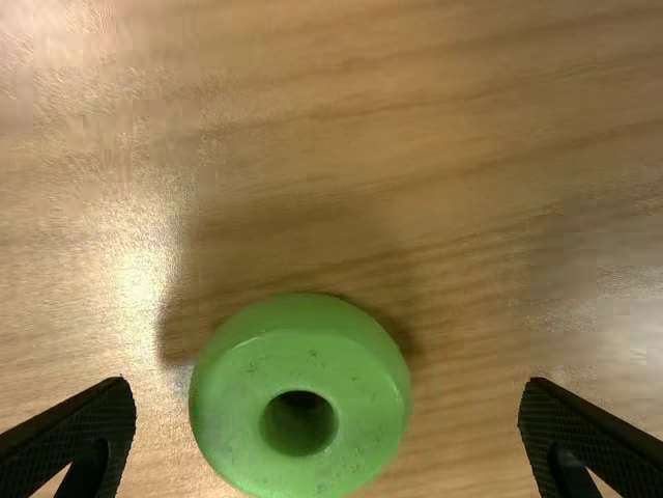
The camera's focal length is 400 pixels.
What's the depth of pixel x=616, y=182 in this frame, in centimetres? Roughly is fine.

10 centimetres

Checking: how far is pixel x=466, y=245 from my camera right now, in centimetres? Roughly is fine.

10 centimetres

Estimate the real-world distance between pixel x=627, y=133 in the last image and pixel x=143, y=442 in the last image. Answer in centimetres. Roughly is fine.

15 centimetres

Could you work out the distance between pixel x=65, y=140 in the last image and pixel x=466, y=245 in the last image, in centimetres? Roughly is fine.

10 centimetres

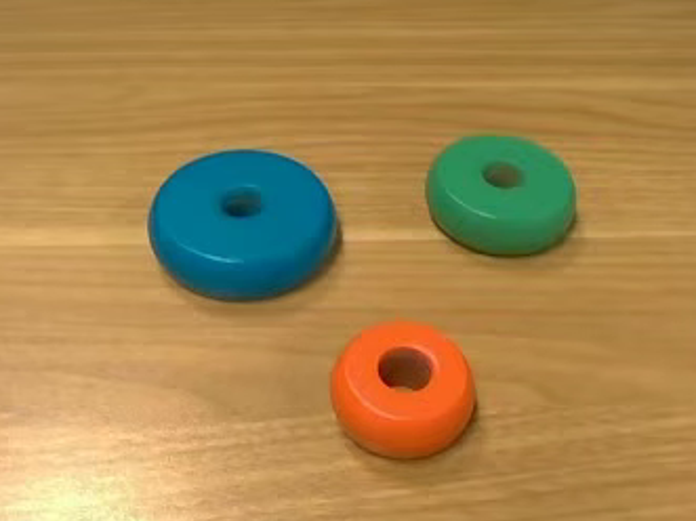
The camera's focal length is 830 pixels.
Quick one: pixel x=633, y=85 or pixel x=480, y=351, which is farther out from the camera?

pixel x=633, y=85

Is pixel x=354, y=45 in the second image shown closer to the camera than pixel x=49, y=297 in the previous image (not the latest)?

no

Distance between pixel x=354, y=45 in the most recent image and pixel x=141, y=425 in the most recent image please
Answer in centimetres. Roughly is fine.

24 centimetres

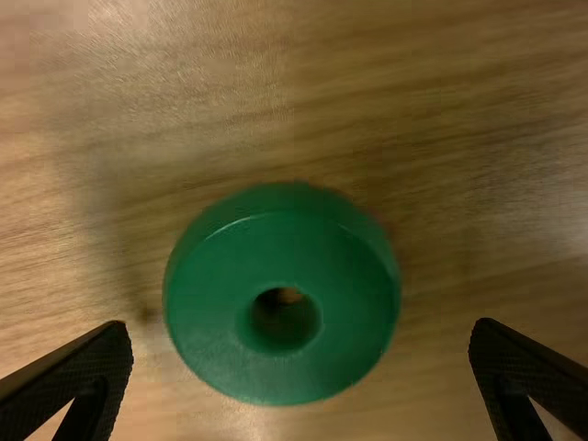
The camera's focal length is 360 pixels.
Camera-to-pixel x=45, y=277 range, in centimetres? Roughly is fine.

9 centimetres

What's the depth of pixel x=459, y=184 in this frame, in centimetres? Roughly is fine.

9 centimetres

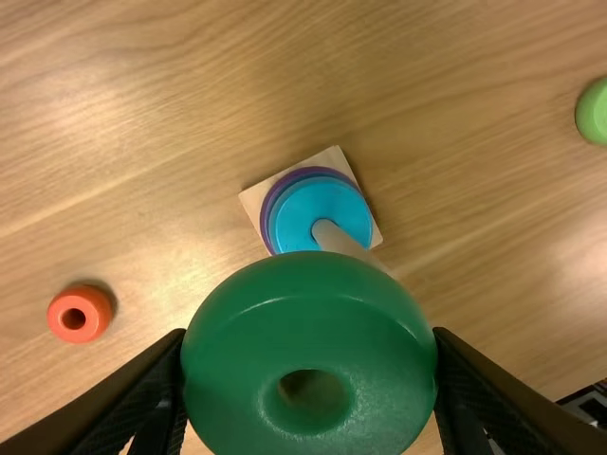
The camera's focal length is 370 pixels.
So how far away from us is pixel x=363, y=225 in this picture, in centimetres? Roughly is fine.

24 centimetres

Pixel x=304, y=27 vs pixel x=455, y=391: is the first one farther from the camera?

yes

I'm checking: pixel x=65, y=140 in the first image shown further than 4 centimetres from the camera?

yes

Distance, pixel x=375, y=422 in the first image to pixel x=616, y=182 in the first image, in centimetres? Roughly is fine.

8 centimetres

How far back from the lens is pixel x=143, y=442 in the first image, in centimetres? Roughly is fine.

11 centimetres

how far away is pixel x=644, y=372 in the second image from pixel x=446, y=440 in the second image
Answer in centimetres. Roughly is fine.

8 centimetres

